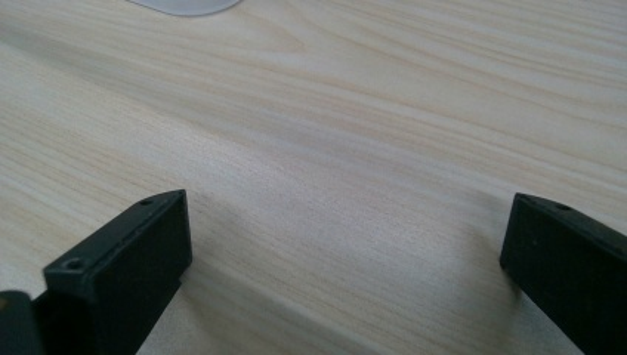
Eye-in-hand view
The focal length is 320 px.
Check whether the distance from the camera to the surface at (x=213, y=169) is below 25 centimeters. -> Yes.
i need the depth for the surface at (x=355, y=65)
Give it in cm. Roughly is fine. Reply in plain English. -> It's roughly 13 centimeters from the lens.
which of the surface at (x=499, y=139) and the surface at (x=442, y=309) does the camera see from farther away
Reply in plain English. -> That would be the surface at (x=499, y=139).
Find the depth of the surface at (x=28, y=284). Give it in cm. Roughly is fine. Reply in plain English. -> Depth: 9 centimeters.
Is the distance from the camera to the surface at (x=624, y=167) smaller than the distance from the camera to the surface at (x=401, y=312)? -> No.
